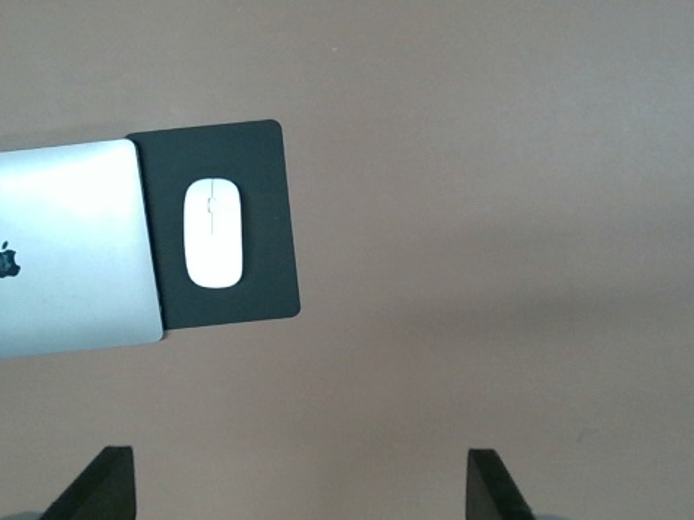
> Is the point at (591, 133) more distant from the camera than 20 inches? Write 1 for yes and 0 for no.
1
> How far off is the point at (101, 162) from whoever took this picture? Tell me briefly.
22.1 inches or so.
> Along the viewing direction, how far away is the point at (562, 303)? Tell me briefly.
The depth is 24.6 inches.
